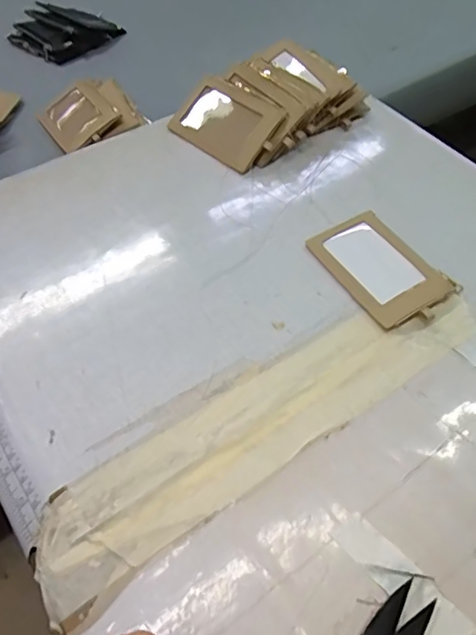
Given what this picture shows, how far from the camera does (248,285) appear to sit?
0.426m

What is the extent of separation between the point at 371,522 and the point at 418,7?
1084mm

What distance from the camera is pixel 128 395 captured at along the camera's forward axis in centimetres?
36.1

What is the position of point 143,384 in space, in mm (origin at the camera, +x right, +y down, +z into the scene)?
(-68, 48, 366)

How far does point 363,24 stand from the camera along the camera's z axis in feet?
3.548

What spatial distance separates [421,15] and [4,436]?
3.670 feet

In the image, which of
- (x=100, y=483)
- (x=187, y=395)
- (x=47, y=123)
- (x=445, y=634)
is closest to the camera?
(x=445, y=634)

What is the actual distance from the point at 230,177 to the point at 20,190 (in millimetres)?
201

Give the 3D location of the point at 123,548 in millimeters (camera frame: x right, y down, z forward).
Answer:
(-69, 139, 306)

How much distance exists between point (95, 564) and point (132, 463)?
62 mm

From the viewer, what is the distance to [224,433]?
0.348 metres

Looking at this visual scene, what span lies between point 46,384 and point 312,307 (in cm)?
21.1

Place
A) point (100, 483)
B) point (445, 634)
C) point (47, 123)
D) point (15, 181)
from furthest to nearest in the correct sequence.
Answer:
point (47, 123), point (15, 181), point (100, 483), point (445, 634)

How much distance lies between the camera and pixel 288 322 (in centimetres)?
40.3

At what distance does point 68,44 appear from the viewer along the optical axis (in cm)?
71.4

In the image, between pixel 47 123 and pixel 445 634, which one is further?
pixel 47 123

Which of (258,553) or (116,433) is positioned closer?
(258,553)

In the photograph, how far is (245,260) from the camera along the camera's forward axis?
1.455 feet

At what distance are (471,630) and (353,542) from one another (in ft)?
0.247

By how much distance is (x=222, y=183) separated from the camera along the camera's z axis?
0.501 m

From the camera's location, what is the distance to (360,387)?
0.370 metres

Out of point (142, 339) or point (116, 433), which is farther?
point (142, 339)

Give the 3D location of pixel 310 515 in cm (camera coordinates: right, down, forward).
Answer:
(4.6, 12.5, 32.0)
